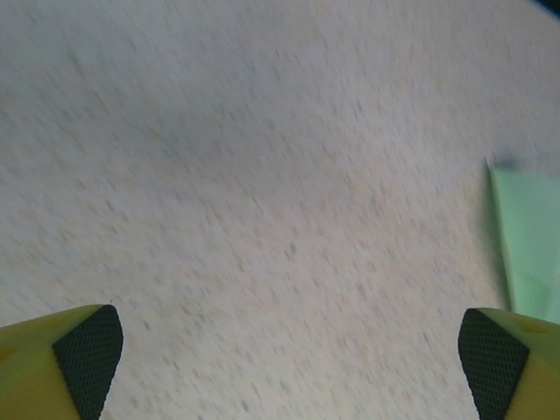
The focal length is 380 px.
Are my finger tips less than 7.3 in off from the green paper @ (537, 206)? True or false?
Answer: false
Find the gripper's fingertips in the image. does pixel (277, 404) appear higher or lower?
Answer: lower
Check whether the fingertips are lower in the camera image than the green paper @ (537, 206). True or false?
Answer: true
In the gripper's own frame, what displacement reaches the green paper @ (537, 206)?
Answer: 9.8 in right; 4.5 in down; 10.4 in forward
